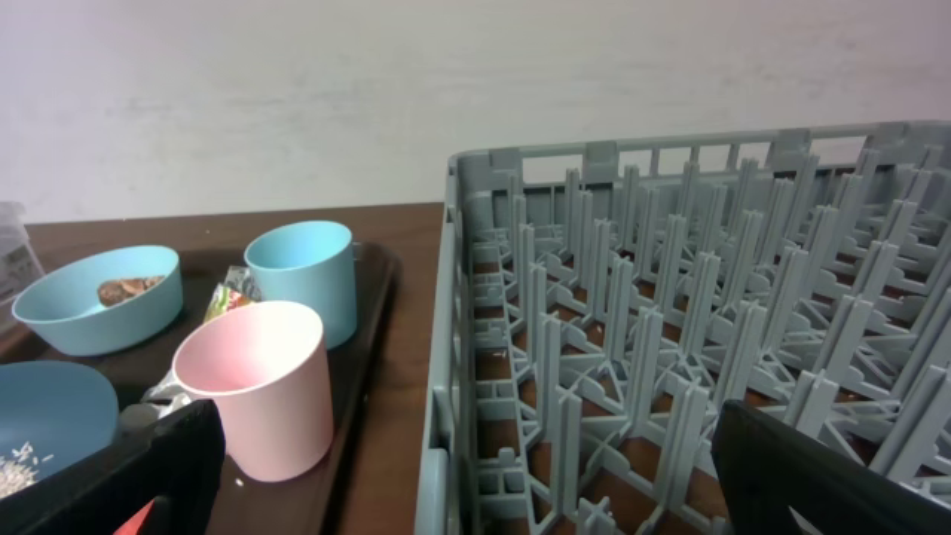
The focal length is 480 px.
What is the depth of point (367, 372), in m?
0.357
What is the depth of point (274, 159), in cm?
60.7
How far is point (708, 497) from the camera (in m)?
0.090
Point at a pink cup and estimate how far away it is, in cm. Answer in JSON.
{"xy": [248, 363], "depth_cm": 29.0}
